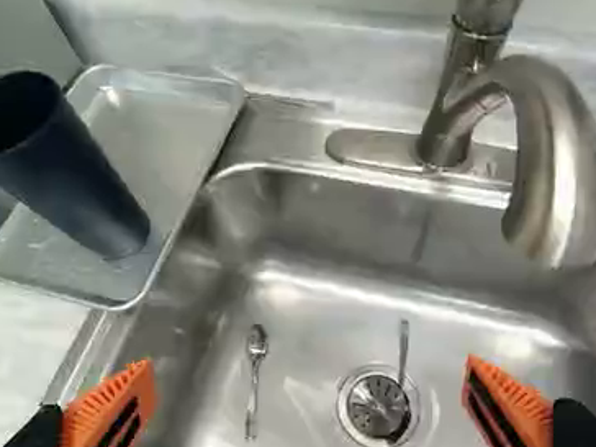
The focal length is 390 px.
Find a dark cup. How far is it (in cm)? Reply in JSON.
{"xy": [64, 182], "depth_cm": 30.4}
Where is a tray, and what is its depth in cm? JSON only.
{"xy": [189, 133], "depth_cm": 48.9}
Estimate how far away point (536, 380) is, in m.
0.528
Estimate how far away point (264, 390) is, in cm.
55.5
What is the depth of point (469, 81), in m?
0.308
